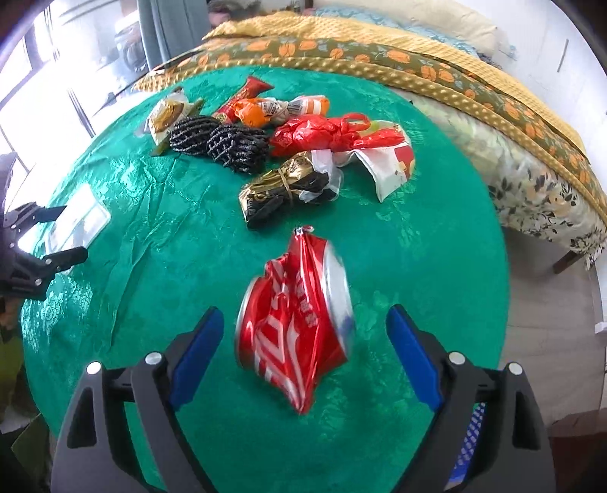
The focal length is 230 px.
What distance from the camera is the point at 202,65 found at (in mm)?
363

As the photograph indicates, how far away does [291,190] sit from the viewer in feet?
0.550

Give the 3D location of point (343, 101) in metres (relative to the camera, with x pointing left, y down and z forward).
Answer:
(-0.057, -0.213, 0.281)

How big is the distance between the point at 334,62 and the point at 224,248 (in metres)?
0.428

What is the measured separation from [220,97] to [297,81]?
0.426 ft

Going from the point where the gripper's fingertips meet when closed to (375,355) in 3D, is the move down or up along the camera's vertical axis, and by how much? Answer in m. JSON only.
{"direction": "down", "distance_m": 0.032}

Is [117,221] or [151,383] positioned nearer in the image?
[151,383]

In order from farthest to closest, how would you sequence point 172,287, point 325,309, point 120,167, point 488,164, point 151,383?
1. point 488,164
2. point 120,167
3. point 172,287
4. point 325,309
5. point 151,383

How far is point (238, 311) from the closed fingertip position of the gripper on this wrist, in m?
0.049

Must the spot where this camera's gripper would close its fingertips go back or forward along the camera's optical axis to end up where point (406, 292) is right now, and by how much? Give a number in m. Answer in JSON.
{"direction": "forward", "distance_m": 0.027}

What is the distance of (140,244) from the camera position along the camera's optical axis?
170 millimetres

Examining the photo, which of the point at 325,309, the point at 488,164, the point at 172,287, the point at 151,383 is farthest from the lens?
the point at 488,164

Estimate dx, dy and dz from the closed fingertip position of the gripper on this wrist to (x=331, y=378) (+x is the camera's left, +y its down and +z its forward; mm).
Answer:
(-16, 44, 0)

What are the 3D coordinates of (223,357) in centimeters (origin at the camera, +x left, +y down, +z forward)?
(5.2, 6.9, 13.4)

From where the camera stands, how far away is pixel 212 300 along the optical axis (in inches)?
5.97

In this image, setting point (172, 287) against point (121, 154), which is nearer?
point (172, 287)

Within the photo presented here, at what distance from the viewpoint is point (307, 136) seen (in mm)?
184

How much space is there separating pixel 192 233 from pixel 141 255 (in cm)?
5.2

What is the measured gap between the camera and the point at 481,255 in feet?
0.564

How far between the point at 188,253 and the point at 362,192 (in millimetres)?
156

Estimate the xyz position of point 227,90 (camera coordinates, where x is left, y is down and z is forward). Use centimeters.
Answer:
(12.9, -26.9, 30.8)

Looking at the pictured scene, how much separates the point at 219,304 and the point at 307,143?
14.8cm

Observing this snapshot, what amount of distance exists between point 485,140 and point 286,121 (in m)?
0.462

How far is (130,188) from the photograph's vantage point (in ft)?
0.672

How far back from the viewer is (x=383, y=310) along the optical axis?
0.150 m

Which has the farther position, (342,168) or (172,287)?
(342,168)

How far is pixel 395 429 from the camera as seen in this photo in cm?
11.1
